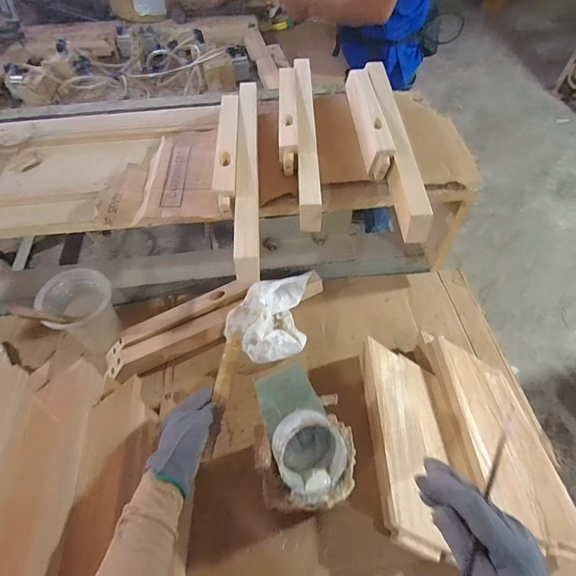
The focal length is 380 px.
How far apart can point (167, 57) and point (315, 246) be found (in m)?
0.921

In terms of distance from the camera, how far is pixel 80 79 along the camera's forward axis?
1.213 metres

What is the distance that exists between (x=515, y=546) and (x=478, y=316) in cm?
53.5

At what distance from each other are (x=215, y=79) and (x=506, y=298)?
1468 millimetres

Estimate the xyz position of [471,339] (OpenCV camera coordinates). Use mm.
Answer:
(355, 101, 734)

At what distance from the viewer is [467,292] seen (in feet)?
2.615

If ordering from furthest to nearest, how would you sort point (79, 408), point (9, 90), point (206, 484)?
point (9, 90) → point (206, 484) → point (79, 408)

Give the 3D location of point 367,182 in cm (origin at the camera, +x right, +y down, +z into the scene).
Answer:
(13.1, -17.2, 61.8)

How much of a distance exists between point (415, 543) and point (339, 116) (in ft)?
2.278

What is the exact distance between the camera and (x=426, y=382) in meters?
0.634

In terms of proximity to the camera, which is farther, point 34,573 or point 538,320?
point 538,320

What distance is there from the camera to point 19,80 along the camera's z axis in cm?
113.1

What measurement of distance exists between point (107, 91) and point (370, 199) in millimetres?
1091

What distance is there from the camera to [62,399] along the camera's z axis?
47.1 centimetres

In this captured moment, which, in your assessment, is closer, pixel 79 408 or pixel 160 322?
pixel 79 408

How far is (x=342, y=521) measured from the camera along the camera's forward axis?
570 mm

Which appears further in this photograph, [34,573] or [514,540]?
[34,573]

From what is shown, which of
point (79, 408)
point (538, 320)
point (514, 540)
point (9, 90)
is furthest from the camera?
point (538, 320)

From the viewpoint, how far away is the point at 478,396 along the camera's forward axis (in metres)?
0.588

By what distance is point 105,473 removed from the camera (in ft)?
1.583

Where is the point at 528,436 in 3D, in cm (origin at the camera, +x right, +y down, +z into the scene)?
(36.4, 22.5, 57.3)

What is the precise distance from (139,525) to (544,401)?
1.511 m

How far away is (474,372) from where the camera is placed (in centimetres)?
61.1
